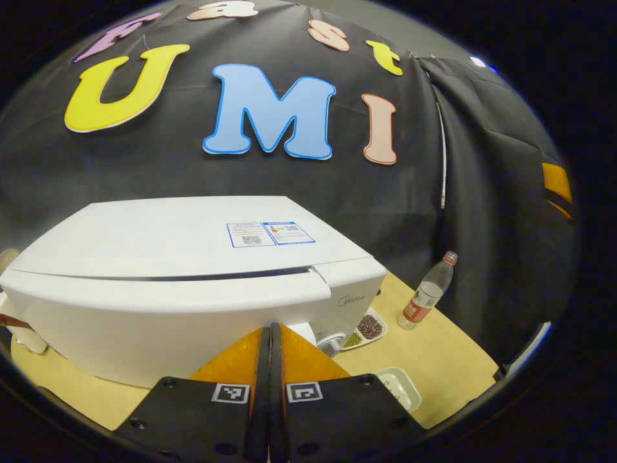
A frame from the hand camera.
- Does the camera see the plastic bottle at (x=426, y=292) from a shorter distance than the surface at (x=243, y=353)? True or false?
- False
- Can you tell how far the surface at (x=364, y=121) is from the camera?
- About 0.585 m
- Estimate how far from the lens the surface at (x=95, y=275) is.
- About 0.094 m
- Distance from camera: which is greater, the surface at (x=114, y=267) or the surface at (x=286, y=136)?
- The surface at (x=286, y=136)
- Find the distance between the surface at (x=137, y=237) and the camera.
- About 0.166 m
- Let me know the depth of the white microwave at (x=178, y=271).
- About 0.135 m
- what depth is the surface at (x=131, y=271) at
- About 0.116 m
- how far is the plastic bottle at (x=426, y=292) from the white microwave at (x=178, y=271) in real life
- About 0.467 m
